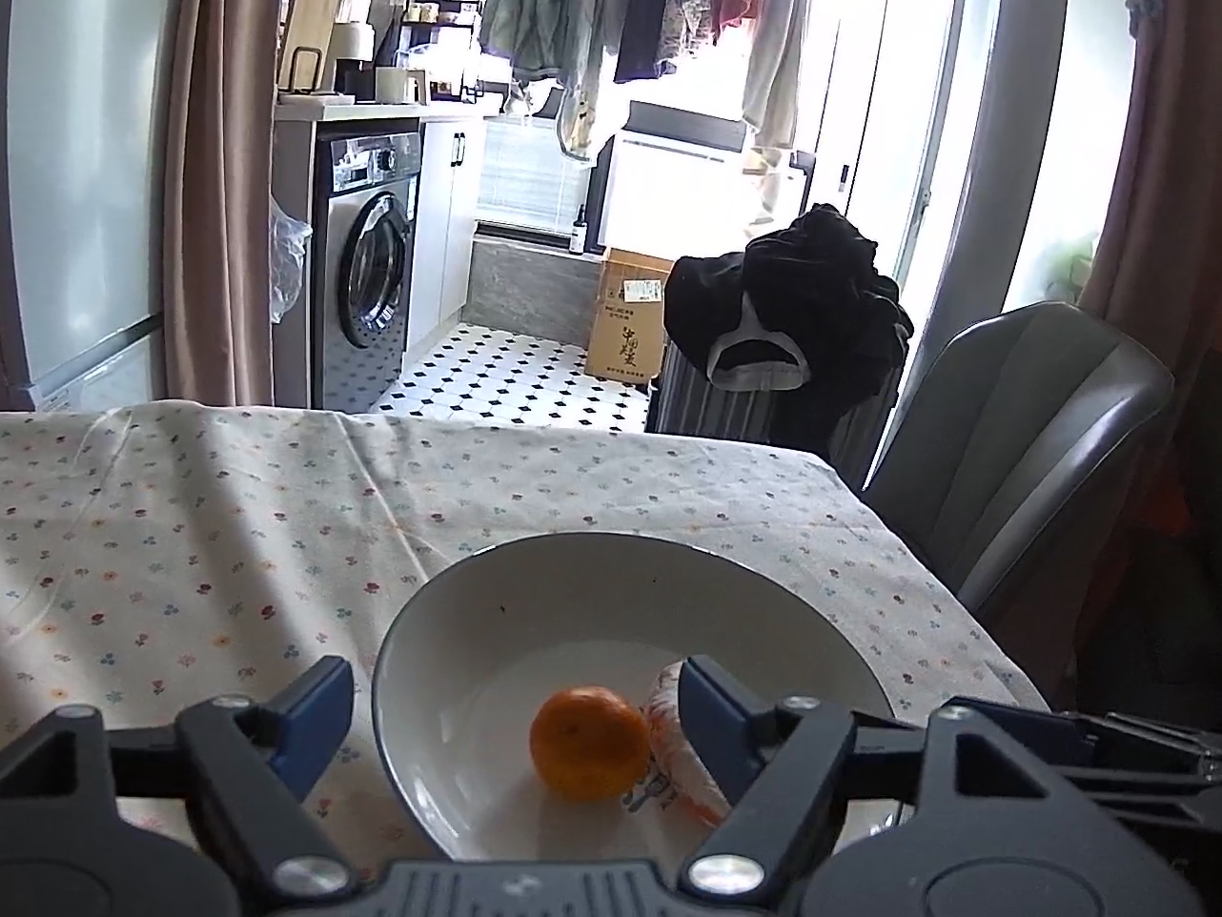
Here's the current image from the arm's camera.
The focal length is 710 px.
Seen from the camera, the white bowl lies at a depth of 305 millimeters.
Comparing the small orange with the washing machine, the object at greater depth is the washing machine.
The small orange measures 41 millimeters across.
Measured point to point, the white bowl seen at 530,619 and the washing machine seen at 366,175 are 1585 millimeters apart.
